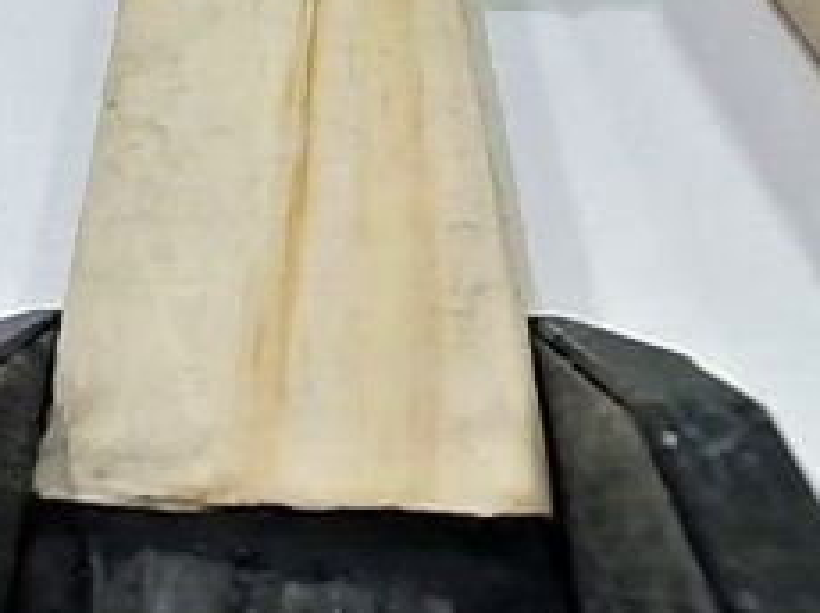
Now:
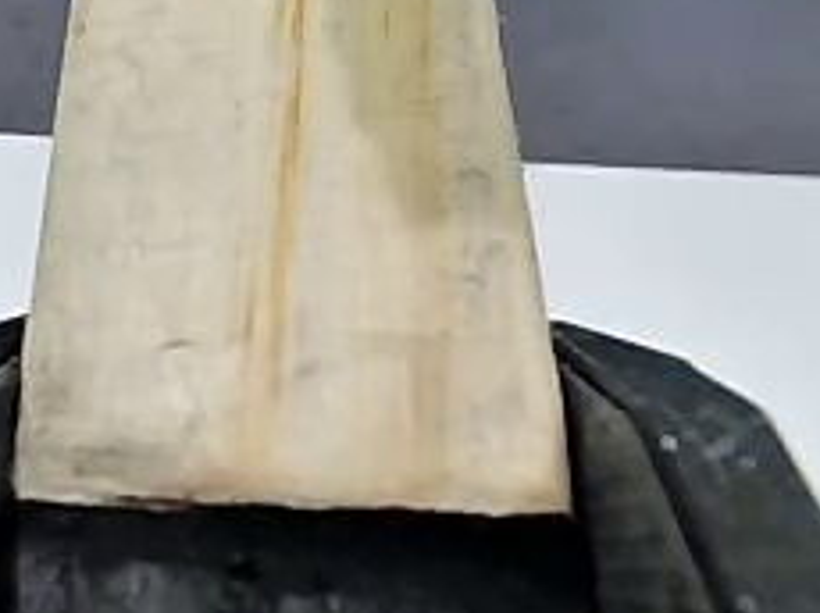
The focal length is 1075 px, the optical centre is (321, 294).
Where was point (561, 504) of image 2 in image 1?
on the gripper
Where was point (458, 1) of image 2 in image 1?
moved
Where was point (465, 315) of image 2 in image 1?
moved
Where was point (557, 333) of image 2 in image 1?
on the gripper
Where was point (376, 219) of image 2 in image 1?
moved
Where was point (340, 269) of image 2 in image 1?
moved
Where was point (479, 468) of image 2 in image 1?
moved
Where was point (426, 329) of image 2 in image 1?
moved
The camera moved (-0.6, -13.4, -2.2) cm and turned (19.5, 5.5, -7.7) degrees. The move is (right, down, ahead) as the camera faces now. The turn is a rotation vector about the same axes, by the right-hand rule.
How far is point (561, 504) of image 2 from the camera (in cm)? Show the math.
Same point in image 1: it moves with the camera, so can't triangulate
Depth ≈ 7.3 cm
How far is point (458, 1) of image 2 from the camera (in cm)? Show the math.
Same point in image 1: it moved, so can't triangulate
Depth ≈ 9.1 cm
